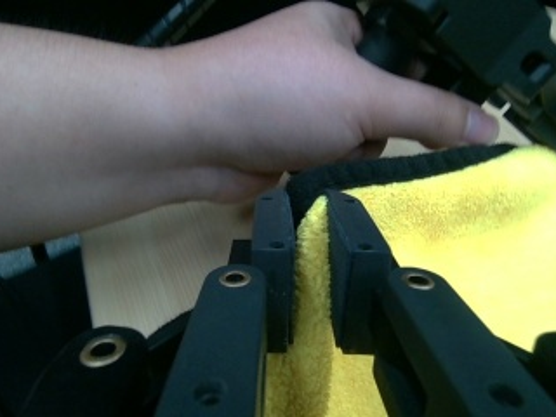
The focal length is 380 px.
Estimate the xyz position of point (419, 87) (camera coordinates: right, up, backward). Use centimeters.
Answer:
(5.7, 4.8, -15.1)

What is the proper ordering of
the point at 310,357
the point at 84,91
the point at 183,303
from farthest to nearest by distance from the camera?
the point at 183,303, the point at 84,91, the point at 310,357

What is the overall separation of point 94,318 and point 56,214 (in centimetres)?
6.2

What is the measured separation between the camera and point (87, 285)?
0.661 ft

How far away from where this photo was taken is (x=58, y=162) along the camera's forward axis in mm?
145

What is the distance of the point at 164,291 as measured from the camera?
0.201 m

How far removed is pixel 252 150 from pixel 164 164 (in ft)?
0.123

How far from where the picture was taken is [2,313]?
0.252 meters

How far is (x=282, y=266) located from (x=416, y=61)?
0.133 m

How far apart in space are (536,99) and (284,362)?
0.521 feet

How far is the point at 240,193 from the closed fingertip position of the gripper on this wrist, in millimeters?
70

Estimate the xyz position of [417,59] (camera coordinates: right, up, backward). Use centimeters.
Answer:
(6.2, 6.6, -16.8)

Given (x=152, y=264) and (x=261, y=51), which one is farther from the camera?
(x=152, y=264)

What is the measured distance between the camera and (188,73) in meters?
0.144

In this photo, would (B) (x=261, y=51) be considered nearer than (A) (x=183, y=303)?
Yes

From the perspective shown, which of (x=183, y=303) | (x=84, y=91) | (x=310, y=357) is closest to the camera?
(x=310, y=357)

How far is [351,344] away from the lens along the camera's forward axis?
8.2 cm

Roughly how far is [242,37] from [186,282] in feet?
0.421

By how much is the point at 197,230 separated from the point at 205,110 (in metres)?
0.103

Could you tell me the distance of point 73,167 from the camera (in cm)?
14.8

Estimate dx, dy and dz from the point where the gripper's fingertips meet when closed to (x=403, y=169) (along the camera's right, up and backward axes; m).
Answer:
(0.040, 0.021, -0.031)

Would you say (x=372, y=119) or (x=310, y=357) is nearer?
(x=310, y=357)

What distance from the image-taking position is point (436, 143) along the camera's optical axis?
163 mm

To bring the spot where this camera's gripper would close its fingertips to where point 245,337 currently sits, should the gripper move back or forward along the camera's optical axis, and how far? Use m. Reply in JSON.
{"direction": "back", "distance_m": 0.056}

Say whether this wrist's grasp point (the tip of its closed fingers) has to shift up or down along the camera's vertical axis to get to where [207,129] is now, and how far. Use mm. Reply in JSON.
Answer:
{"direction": "up", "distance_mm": 37}

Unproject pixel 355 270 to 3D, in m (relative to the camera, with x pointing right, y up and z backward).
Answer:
(0.016, -0.012, -0.077)

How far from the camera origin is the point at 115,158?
0.490 feet
